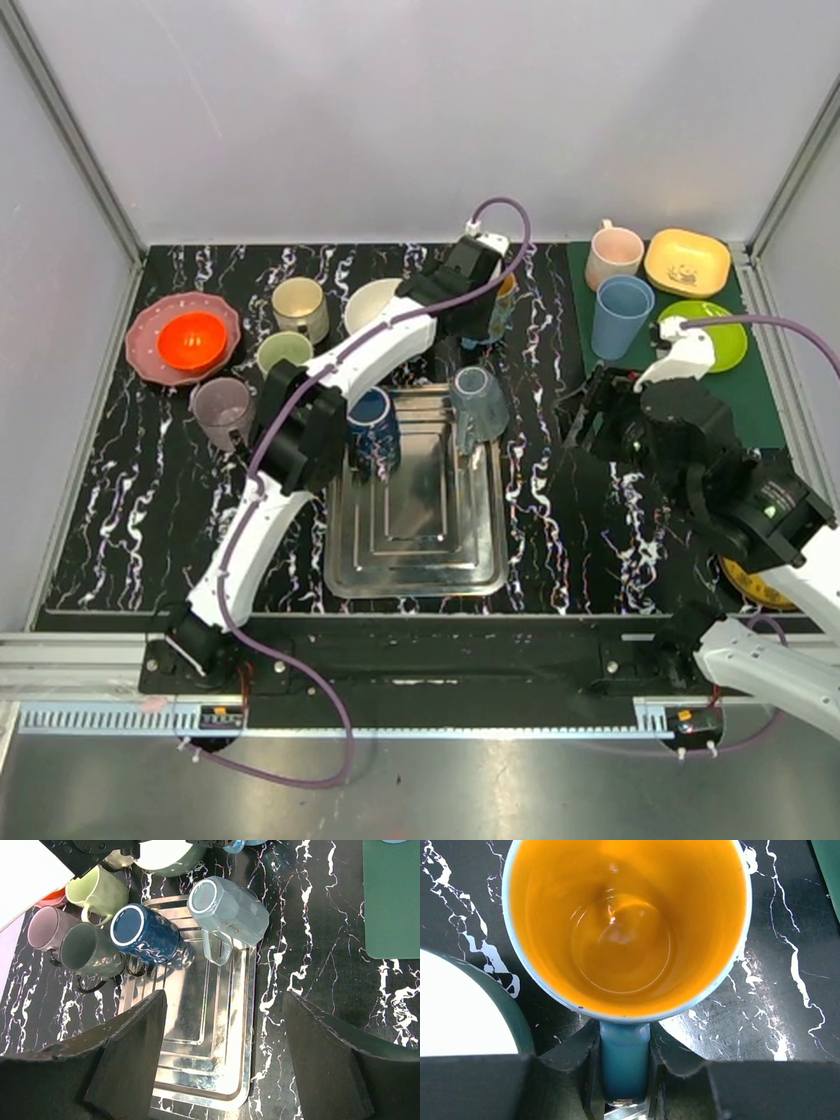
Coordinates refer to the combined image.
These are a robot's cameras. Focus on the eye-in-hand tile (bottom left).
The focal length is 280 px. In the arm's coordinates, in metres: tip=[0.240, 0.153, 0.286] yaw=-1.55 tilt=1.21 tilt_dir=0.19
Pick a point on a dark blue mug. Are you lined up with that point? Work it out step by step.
Dark blue mug: at (147, 934)
Where the gripper would land if lowered vertically: (306, 1026)
Error right in the picture ≈ -0.218 m
Error up in the picture ≈ 0.147 m
Picture right, in the arm's axes = (cos(yaw), sin(yaw)) = (cos(-1.55), sin(-1.55)) = (0.021, -1.000)
Picture up, in the arm's axes = (-sin(yaw), cos(yaw)) = (1.000, 0.021)
Move = error right * picture right + error up * picture up = -0.218 * (0.021, -1.000) + 0.147 * (1.000, 0.021) = (0.142, 0.221) m
New position = tip + move = (0.240, 0.153) + (0.142, 0.221) = (0.382, 0.374) m
Distance to move = sqrt(0.142^2 + 0.221^2) = 0.263 m
Lined up (within 0.02 m)? 0.263 >= 0.02, so no
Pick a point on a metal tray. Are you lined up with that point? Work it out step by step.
Metal tray: at (211, 1071)
Where the gripper would land if lowered vertically: (306, 1026)
Error right in the picture ≈ -0.148 m
Error up in the picture ≈ -0.062 m
Picture right, in the arm's axes = (cos(yaw), sin(yaw)) = (cos(-1.55), sin(-1.55)) = (0.021, -1.000)
Picture up, in the arm's axes = (-sin(yaw), cos(yaw)) = (1.000, 0.021)
Move = error right * picture right + error up * picture up = -0.148 * (0.021, -1.000) + (-0.062) * (1.000, 0.021) = (-0.065, 0.147) m
New position = tip + move = (0.240, 0.153) + (-0.065, 0.147) = (0.175, 0.300) m
Distance to move = sqrt((-0.065)^2 + 0.147^2) = 0.161 m
Lined up (within 0.02 m)? 0.161 >= 0.02, so no
